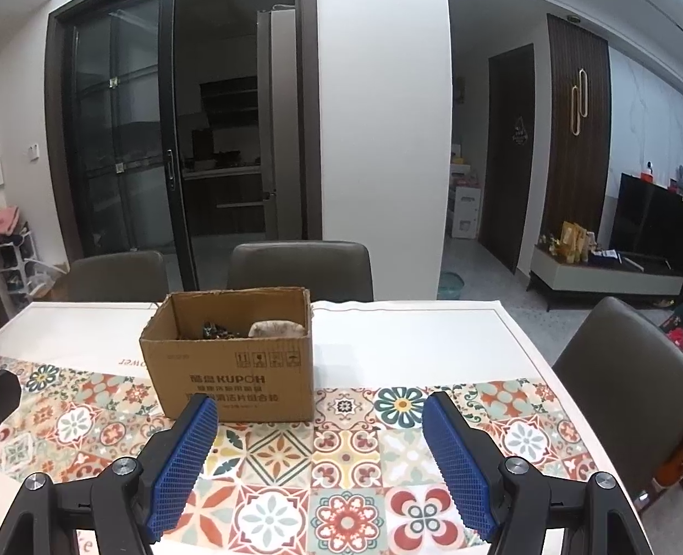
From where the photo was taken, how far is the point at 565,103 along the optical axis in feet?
6.264

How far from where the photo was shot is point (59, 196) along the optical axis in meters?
1.431

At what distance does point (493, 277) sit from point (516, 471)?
296.2 cm

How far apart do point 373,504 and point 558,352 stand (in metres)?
1.934

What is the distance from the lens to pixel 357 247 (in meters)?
0.863

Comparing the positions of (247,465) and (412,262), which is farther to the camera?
(412,262)

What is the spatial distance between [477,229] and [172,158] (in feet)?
10.498

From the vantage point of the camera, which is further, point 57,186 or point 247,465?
point 57,186

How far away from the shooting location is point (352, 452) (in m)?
0.413

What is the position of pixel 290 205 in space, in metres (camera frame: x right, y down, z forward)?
(-0.264, -0.378, 1.733)

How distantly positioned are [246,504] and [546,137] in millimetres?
2860

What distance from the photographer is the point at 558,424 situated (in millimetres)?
430

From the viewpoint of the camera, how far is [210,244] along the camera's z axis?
337.9cm

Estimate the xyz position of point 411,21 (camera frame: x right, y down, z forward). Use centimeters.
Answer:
(32.8, -115.2, 117.6)

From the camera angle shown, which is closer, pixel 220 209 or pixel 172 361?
pixel 172 361

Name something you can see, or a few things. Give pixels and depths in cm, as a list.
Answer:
- patterned tablecloth [347, 483]: 36.7 cm
- open brown cardboard box [232, 367]: 40.5 cm

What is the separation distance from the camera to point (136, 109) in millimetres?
1380

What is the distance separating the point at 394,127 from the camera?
1.391 metres
